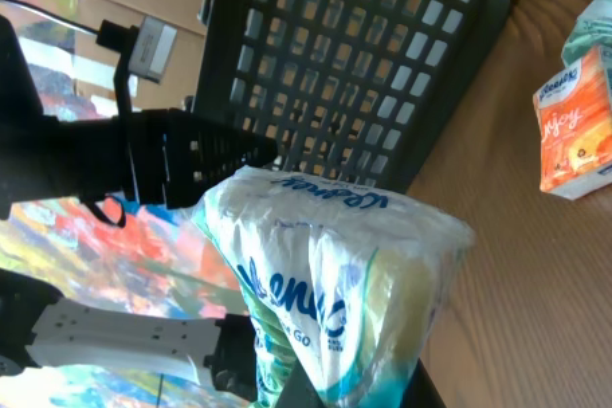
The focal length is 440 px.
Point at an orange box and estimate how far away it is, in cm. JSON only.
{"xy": [592, 148], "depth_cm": 22.6}
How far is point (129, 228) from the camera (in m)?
1.13
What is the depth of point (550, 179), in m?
0.25
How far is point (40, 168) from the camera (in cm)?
29.9
